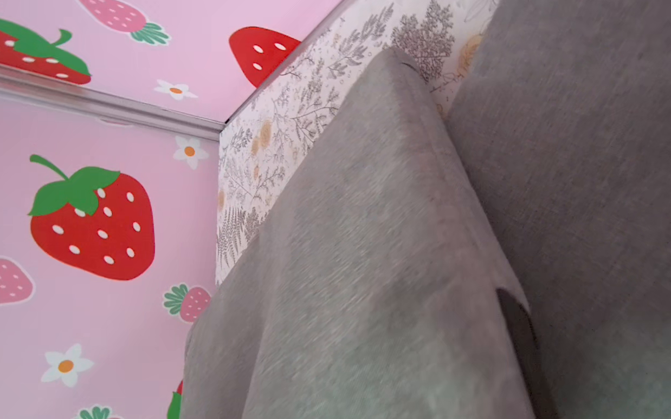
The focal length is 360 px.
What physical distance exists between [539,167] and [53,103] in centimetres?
76.4

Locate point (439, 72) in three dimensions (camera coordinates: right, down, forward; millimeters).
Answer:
(78, -92, 267)

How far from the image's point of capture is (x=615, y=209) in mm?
124

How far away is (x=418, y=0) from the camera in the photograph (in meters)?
0.297

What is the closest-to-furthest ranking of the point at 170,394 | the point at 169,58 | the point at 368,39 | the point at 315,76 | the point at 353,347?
the point at 353,347 → the point at 368,39 → the point at 315,76 → the point at 169,58 → the point at 170,394

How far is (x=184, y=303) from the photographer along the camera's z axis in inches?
29.75

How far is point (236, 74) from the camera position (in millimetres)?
623

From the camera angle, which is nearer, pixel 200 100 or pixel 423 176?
pixel 423 176

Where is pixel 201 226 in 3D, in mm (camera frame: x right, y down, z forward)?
(-262, 36, 793)

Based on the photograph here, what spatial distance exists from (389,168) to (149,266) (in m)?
0.690

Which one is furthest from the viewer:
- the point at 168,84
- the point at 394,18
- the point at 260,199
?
the point at 168,84

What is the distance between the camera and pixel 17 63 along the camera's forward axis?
64.2 centimetres

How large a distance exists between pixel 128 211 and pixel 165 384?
306mm

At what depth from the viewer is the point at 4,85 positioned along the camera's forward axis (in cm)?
65.7

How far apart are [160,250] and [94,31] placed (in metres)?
0.349

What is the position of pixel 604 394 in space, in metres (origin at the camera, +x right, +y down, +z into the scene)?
(0.103, 0.066, 0.119)

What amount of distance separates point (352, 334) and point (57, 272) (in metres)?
0.713

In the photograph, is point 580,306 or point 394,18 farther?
point 394,18

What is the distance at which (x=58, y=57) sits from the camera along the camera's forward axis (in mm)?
616

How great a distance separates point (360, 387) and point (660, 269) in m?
0.110

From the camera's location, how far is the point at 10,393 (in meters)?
0.618

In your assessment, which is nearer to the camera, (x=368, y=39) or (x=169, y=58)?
(x=368, y=39)

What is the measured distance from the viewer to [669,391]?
102 millimetres
